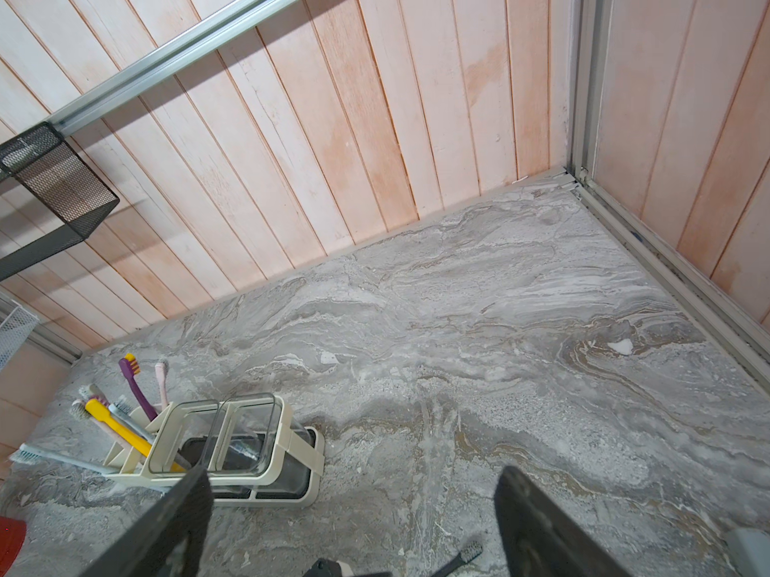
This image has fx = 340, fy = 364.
Operator: From the fingertips, how far forward (along the gripper axis) is the black toothbrush at (470, 552)?
A. 22 centimetres
B. 11 centimetres
Robot: B
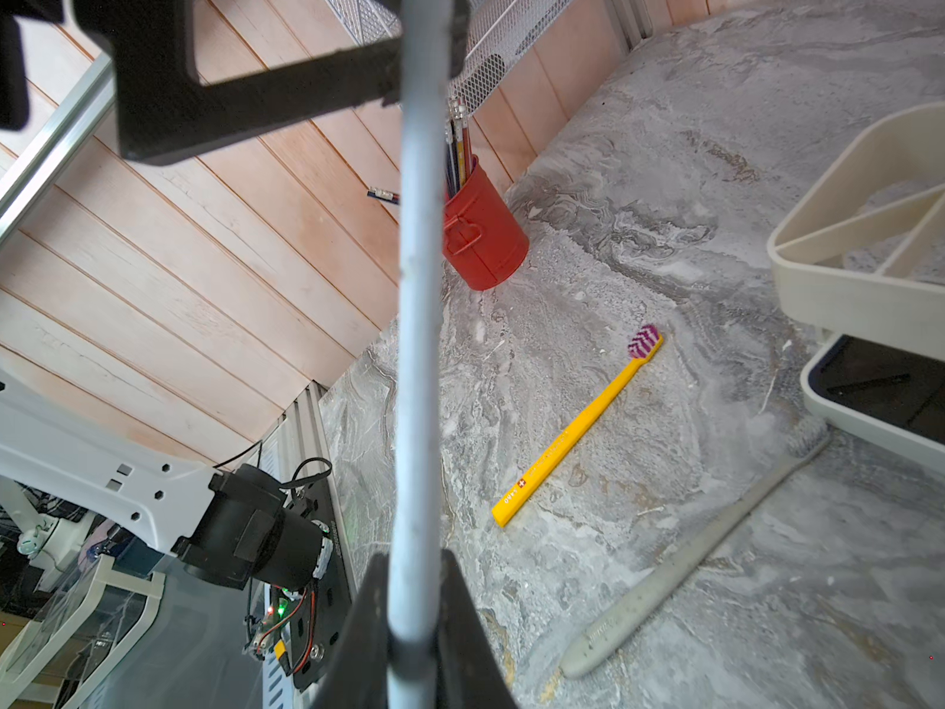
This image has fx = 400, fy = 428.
Operator: From the fingertips, how far forward (along the gripper axis) is the grey brush at (621, 621)?
A. 5 centimetres
B. 7 centimetres
C. 11 centimetres
Robot: B
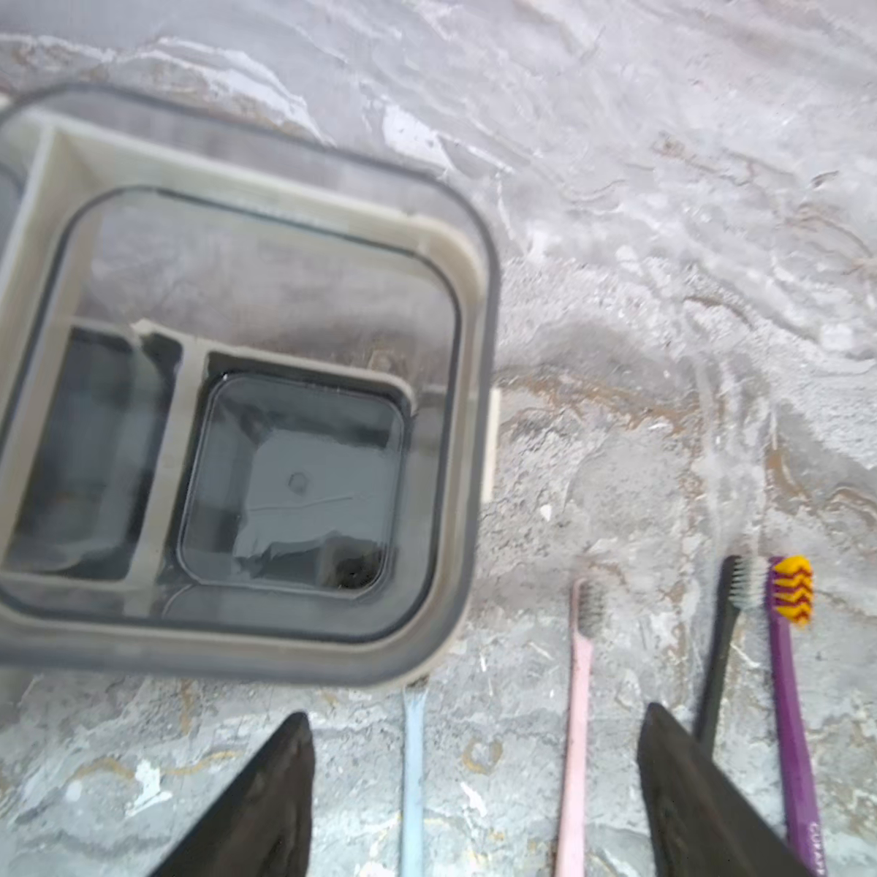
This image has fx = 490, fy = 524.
Operator: From the fingertips, how far forward (along the gripper axis) is the toothbrush at (588, 610)?
A. 27 centimetres
B. 8 centimetres
C. 15 centimetres
Robot: B
